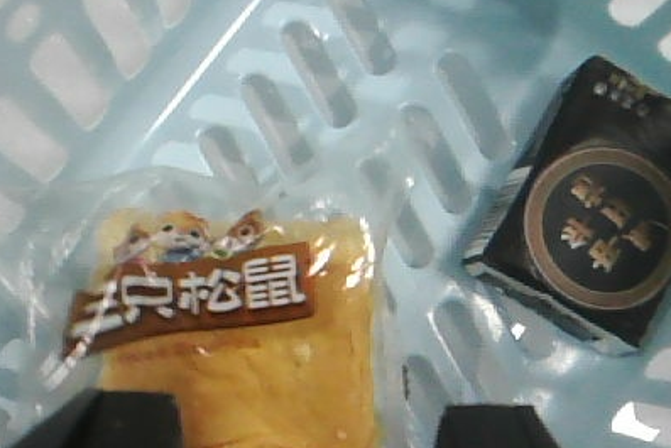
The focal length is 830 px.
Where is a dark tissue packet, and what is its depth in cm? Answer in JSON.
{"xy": [595, 217], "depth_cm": 24.4}
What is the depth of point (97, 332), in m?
0.20
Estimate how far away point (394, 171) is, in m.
0.27
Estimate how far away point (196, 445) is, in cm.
20.2
